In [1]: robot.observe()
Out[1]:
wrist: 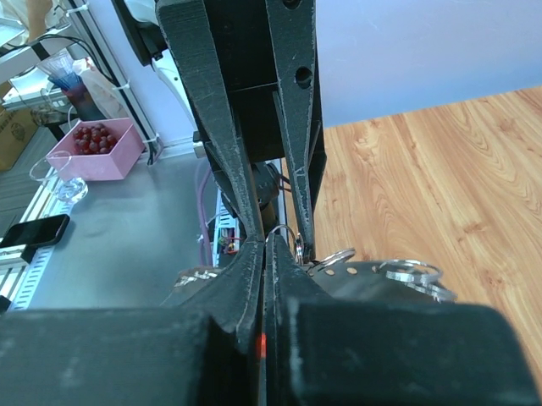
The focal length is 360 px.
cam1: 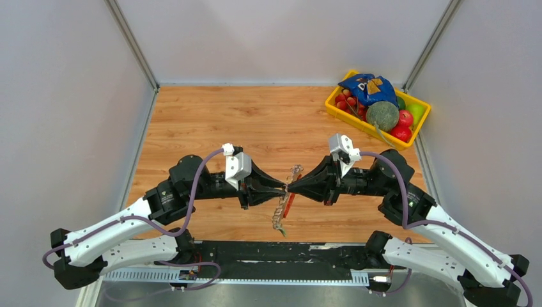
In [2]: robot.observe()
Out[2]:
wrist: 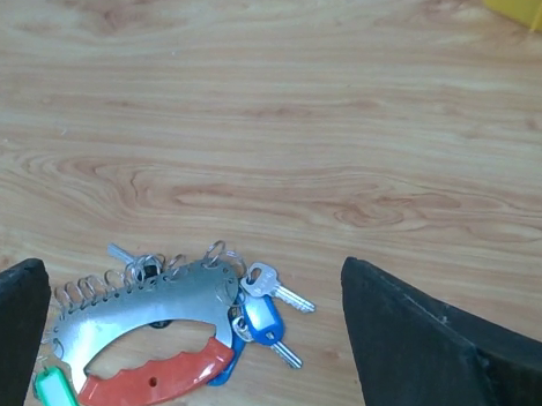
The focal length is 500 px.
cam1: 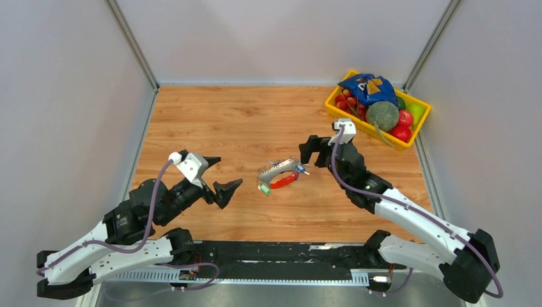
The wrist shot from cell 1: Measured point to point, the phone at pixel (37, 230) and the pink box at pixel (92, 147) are twenty-two centimetres apart.
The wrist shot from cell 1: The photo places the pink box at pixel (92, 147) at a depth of eighty-three centimetres.
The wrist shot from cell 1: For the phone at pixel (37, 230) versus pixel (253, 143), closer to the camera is pixel (253, 143).
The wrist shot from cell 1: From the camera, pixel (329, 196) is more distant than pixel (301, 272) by fifty-six centimetres.
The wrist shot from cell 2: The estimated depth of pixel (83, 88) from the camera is forty-six centimetres.
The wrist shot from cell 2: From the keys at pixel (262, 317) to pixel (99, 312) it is twelve centimetres.
